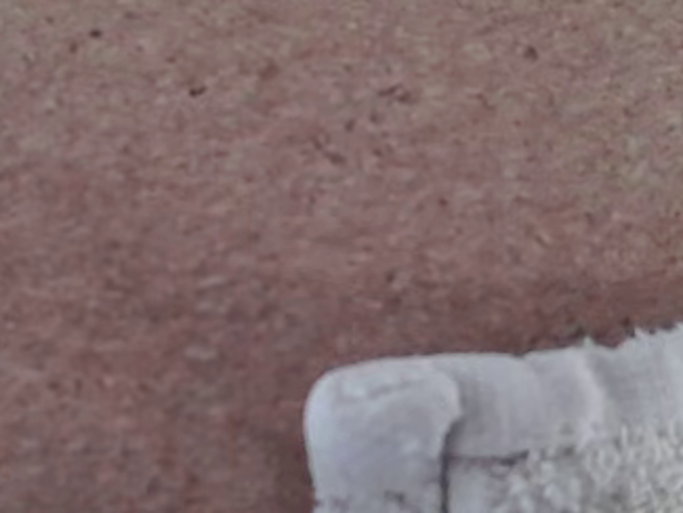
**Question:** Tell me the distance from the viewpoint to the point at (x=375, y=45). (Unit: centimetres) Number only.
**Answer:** 11.7

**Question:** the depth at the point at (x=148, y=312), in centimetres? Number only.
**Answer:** 11.0

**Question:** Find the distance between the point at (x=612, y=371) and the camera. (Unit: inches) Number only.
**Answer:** 4.5

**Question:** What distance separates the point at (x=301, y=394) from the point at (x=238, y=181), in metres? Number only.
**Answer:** 0.022

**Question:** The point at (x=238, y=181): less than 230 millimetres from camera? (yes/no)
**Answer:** yes

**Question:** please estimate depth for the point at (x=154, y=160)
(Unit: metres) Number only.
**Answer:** 0.112

